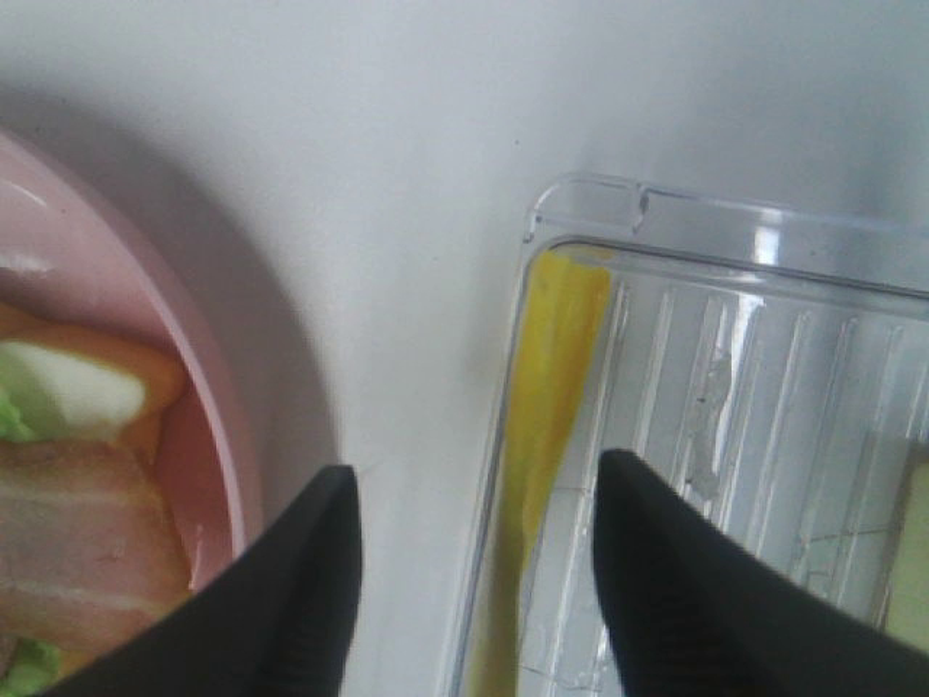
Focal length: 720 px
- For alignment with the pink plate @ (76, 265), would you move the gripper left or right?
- left
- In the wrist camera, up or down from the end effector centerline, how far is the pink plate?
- up by 2.1cm
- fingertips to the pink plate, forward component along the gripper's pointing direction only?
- around 7.2cm
